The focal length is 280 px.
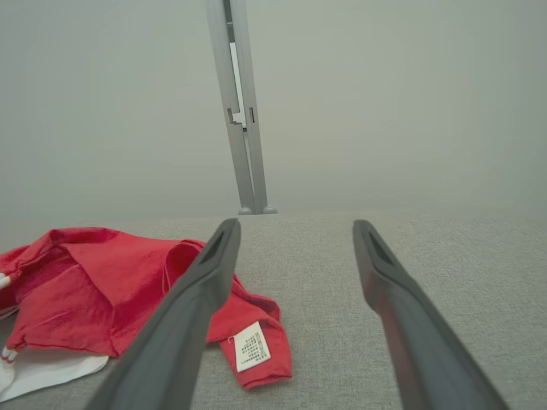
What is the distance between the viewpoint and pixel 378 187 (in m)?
0.717

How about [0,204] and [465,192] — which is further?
[0,204]

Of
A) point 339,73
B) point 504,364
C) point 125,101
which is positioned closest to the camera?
point 504,364

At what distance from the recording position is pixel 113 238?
28.8 centimetres

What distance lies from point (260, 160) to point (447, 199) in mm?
496

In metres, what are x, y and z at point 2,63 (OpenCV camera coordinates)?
(-0.661, -0.346, 0.679)

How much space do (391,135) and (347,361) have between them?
1.882 feet

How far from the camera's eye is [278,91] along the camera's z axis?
2.112 ft

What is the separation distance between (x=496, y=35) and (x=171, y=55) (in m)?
0.699

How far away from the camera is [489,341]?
217 millimetres

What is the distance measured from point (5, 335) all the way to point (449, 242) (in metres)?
0.493

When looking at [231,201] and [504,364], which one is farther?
[231,201]

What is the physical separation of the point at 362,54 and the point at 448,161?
33.1cm

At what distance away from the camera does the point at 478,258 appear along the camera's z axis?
0.308 m

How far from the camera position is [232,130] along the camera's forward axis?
0.693 m

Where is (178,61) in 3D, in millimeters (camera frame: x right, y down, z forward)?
(-214, -323, 638)

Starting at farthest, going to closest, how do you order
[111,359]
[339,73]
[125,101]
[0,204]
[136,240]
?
[0,204]
[125,101]
[339,73]
[136,240]
[111,359]

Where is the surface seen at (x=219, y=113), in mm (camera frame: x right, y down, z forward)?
(-128, -219, 679)

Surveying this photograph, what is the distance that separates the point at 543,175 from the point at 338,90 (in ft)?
1.841

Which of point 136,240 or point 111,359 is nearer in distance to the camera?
point 111,359

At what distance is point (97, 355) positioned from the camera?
0.241 metres

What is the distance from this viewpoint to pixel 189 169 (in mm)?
749

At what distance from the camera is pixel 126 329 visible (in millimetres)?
244
